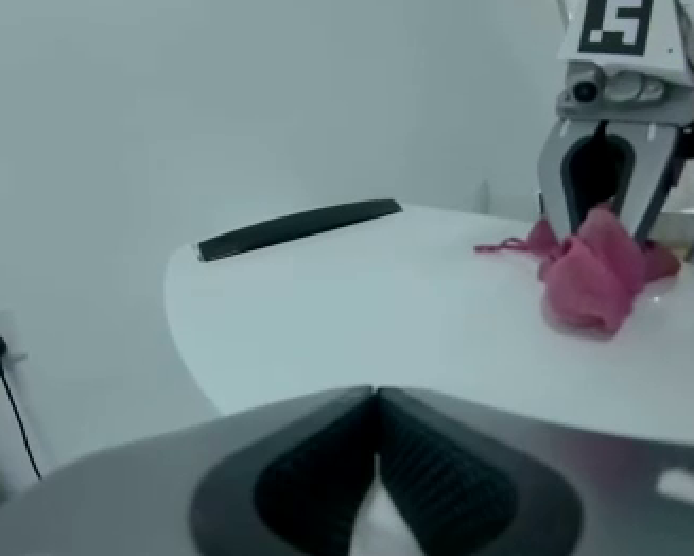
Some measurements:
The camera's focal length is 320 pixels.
The actual distance between point (351,1) and point (139,380) is close to 1001mm.
From where the picture was taken, the cloth at (593,272) is about 130mm away.
Between point (351,1) and point (593,266), the object deeper in the scene is point (351,1).
The distance between the lens and point (158,387) is 565mm.
The depth at point (423,177) is 844mm.
